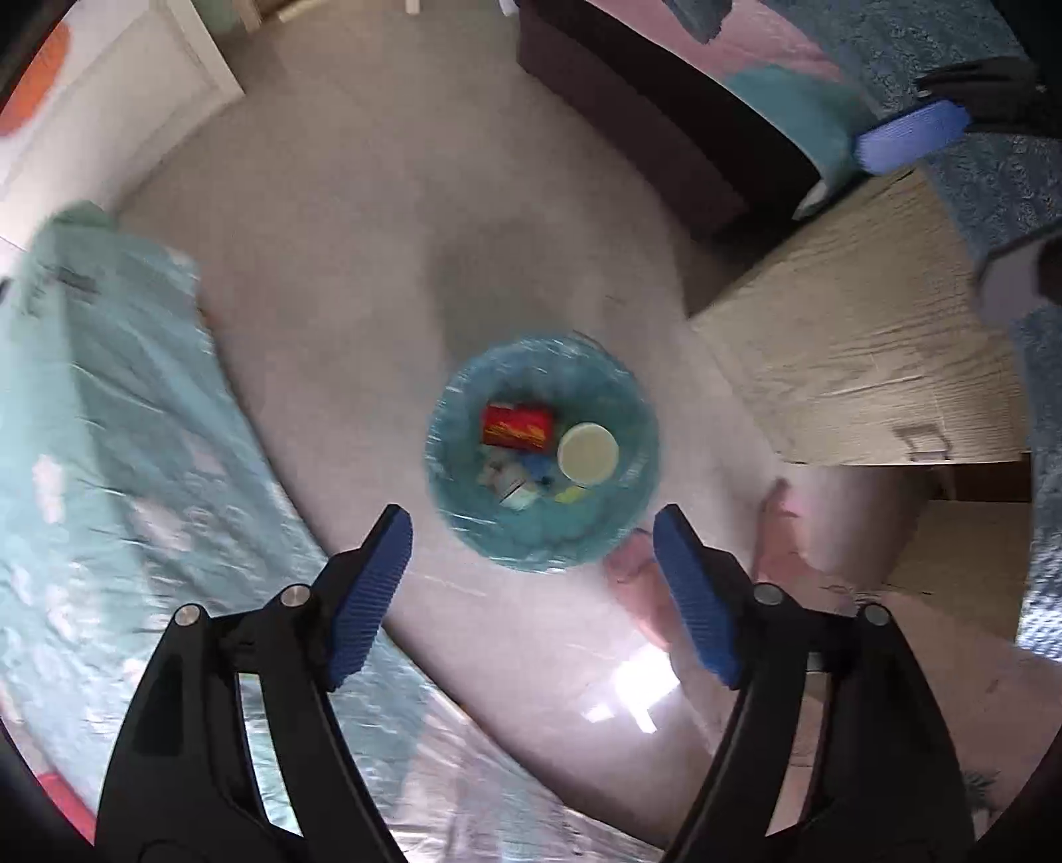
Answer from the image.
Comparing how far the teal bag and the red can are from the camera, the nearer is the teal bag.
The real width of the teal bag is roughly 9.2 inches.
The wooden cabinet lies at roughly 13.9 inches from the camera.
